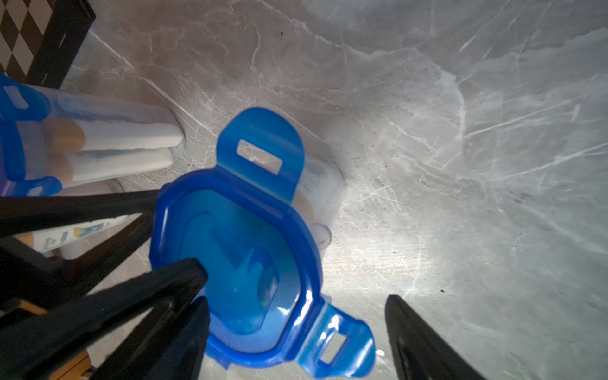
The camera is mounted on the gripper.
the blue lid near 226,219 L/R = Left.
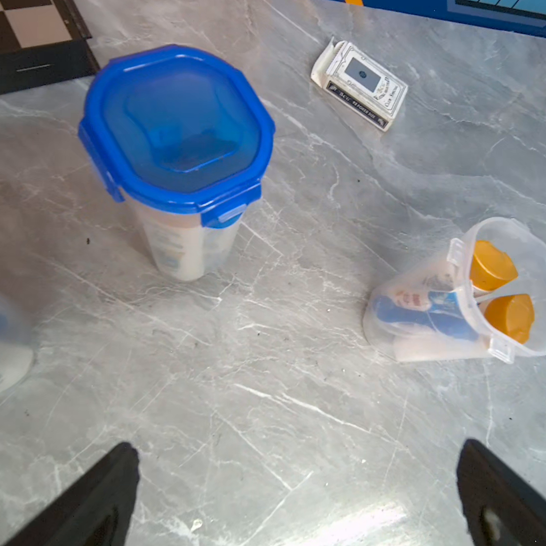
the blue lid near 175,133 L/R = Left.
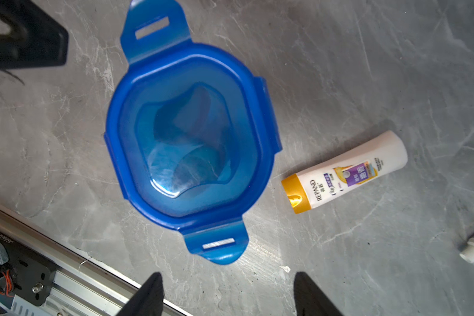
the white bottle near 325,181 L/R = Right.
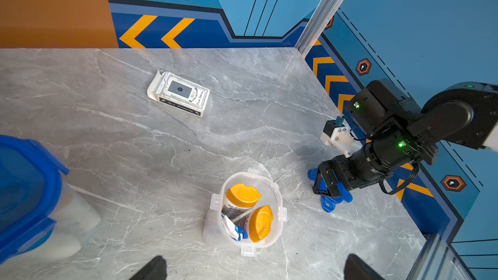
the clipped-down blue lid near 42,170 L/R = Left.
